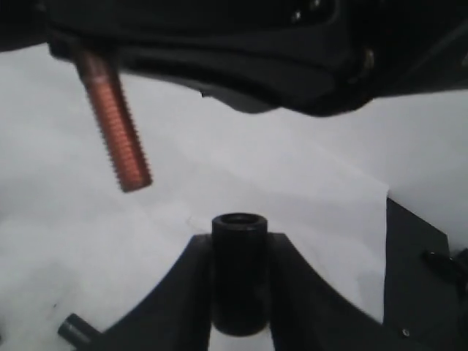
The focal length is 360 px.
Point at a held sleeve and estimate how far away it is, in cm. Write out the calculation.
Location: (240, 248)
Edge pixels: (240, 213), (240, 335)
Apparent size = 335 - 213 = 122 px
Real size ≈ 3.6 cm
Distance from the camera = focal length · real size / apparent size = 360 · 3.6 / 122 = 10.6 cm
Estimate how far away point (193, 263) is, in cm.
9.4
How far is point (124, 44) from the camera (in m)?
0.082
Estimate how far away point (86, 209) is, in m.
0.357
